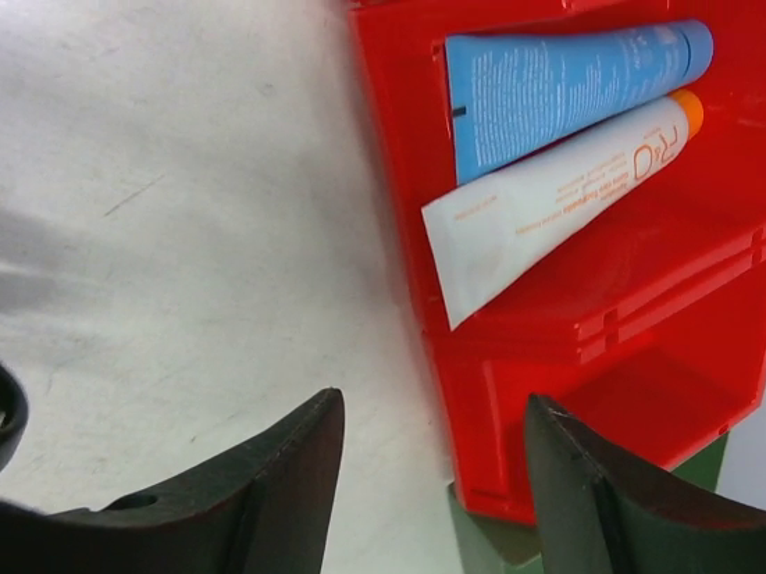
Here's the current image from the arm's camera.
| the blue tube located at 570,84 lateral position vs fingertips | right by 5.0 cm |
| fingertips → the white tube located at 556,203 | 10.4 cm |
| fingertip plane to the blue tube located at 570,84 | 11.6 cm |
